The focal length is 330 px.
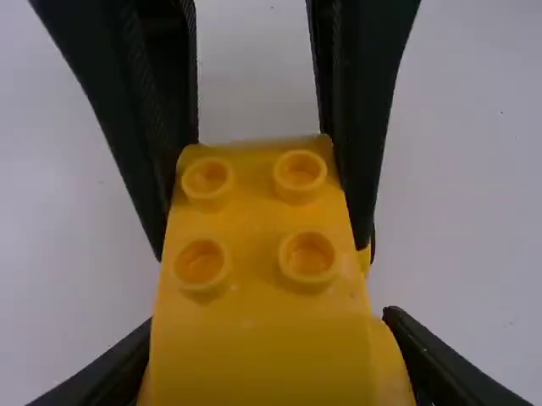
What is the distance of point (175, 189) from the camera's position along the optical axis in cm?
7.2

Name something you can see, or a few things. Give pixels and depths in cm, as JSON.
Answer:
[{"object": "block", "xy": [254, 228], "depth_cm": 6.5}]

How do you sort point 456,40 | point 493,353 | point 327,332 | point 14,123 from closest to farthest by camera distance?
1. point 327,332
2. point 493,353
3. point 14,123
4. point 456,40

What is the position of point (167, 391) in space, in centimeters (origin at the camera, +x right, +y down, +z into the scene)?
(-1.8, 3.1, 5.5)

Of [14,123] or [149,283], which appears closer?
[149,283]

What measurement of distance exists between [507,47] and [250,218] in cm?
20.5

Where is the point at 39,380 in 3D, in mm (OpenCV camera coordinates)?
(-73, 53, 100)

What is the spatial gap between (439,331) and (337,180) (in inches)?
2.64

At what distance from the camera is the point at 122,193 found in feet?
0.46

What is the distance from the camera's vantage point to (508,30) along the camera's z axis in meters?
0.20

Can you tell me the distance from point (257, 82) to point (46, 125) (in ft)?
0.36

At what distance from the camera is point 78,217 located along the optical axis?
0.13m

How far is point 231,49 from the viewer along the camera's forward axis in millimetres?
198

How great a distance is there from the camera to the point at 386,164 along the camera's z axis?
14.2cm

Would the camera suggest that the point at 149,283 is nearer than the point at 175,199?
No

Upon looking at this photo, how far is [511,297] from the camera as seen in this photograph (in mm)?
108

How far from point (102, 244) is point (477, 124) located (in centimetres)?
17.2

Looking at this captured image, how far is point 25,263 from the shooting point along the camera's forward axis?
0.402ft
